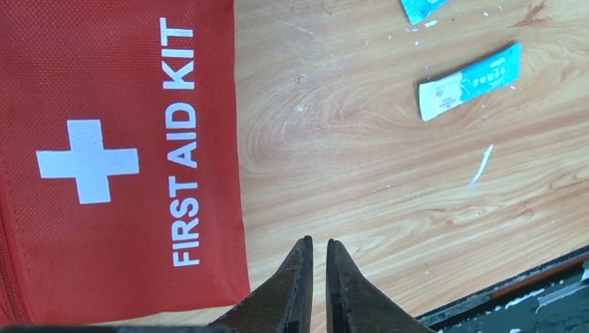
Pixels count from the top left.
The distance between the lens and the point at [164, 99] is eighteen centimetres.
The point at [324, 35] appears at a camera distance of twenty-three centimetres.
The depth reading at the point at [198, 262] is twenty-two centimetres.
